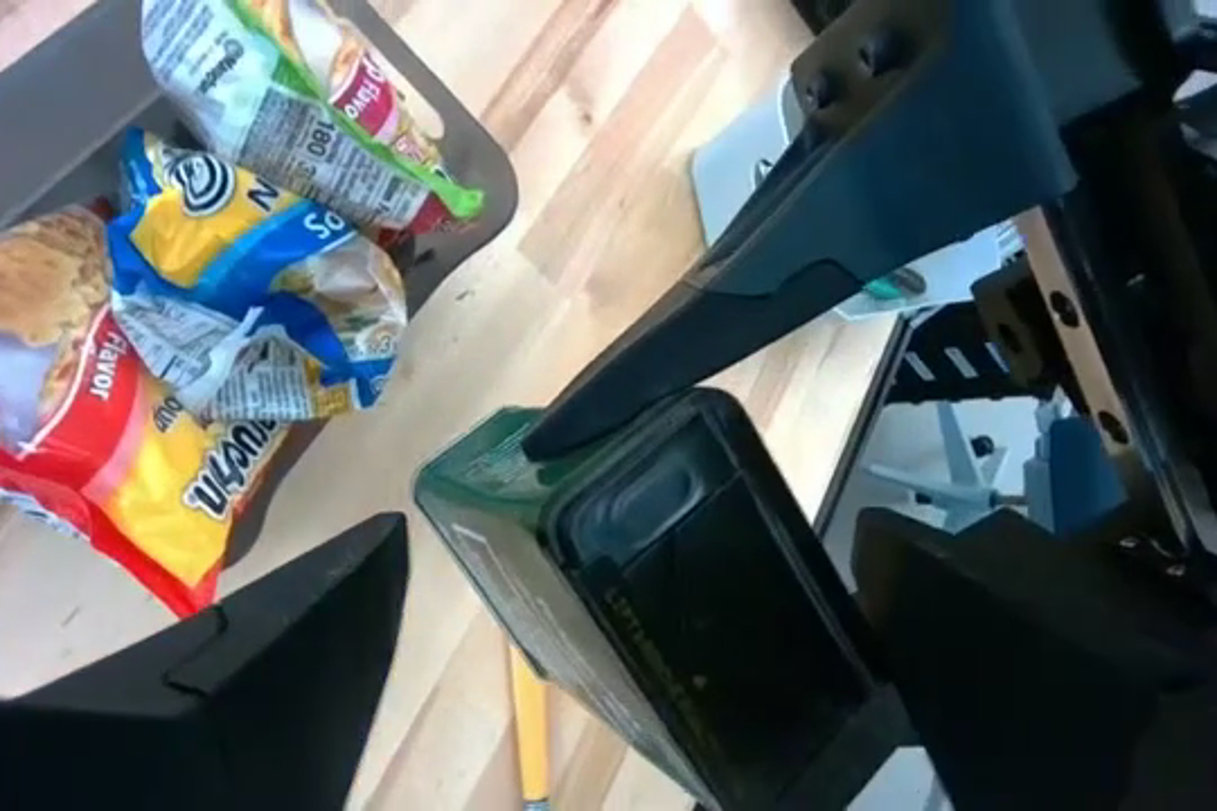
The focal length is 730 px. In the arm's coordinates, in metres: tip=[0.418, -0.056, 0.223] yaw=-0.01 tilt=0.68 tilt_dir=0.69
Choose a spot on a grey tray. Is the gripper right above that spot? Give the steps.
Grey tray: pixel (10, 158)
Where the gripper would land: (632, 540)
Gap right in the picture: about -0.100 m
Gap up in the picture: about 0.105 m
Picture right, in the arm's axes = (cos(yaw), sin(yaw)) = (cos(-0.01), sin(-0.01)) = (1.000, -0.010)
Picture up, in the arm's axes = (-sin(yaw), cos(yaw)) = (0.010, 1.000)
Move = gap right * picture right + gap up * picture up = -0.100 * (1.000, -0.010) + 0.105 * (0.010, 1.000) = (-0.099, 0.106) m
Target = tip + move = (0.418, -0.056) + (-0.099, 0.106) = (0.319, 0.050) m
Distance to move = sqrt((-0.099)^2 + 0.106^2) = 0.145 m
Lined up (within 0.02 m)? 0.145 >= 0.02, so no
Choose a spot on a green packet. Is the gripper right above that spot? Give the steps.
Green packet: pixel (267, 66)
Where the gripper would land: (632, 540)
Gap right in the picture: about -0.035 m
Gap up in the picture: about 0.122 m
Picture right, in the arm's axes = (cos(yaw), sin(yaw)) = (cos(-0.01), sin(-0.01)) = (1.000, -0.010)
Picture up, in the arm's axes = (-sin(yaw), cos(yaw)) = (0.010, 1.000)
Move = gap right * picture right + gap up * picture up = -0.035 * (1.000, -0.010) + 0.122 * (0.010, 1.000) = (-0.034, 0.122) m
Target = tip + move = (0.418, -0.056) + (-0.034, 0.122) = (0.384, 0.066) m
Distance to move = sqrt((-0.034)^2 + 0.122^2) = 0.127 m
Lined up (within 0.02 m)? 0.127 >= 0.02, so no
